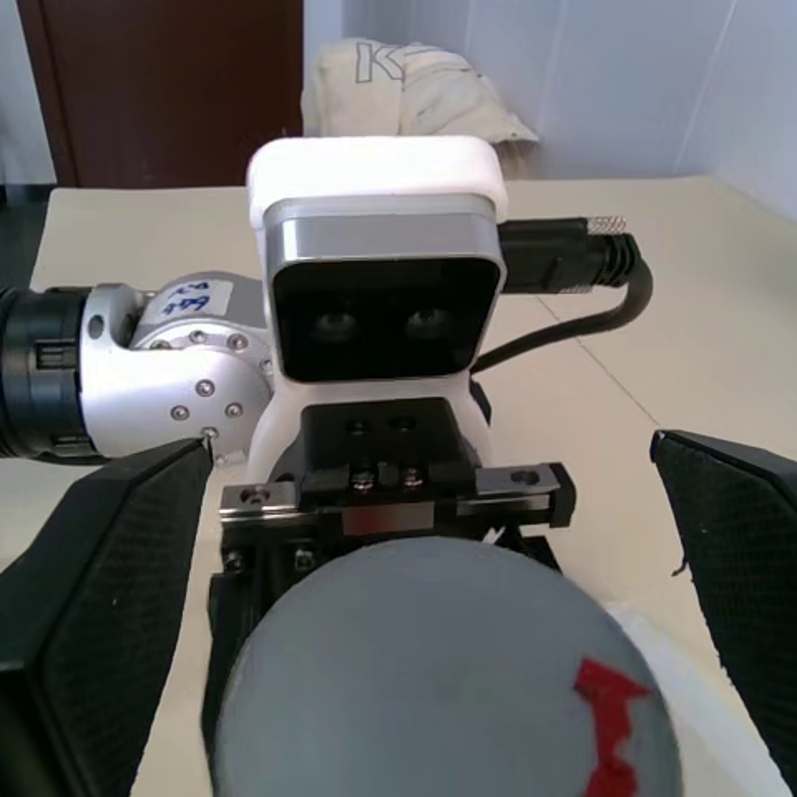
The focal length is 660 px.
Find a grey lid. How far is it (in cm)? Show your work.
Position in the image: (415, 668)
Endpoints: (236, 667), (646, 667)
Apparent size = 646 - 236 = 410 px
Real size ≈ 4.5 cm
Depth = focal length * real size / apparent size = 660 * 4.5 / 410 = 7.2 cm
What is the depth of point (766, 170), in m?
0.754
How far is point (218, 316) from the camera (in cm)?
20.4
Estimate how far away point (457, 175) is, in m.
0.119
